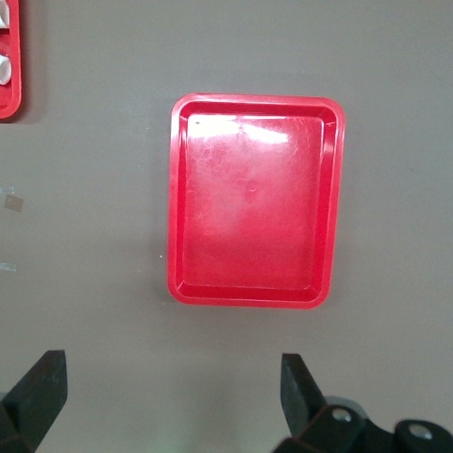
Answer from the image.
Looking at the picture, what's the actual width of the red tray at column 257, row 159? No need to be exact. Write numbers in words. twenty-six centimetres
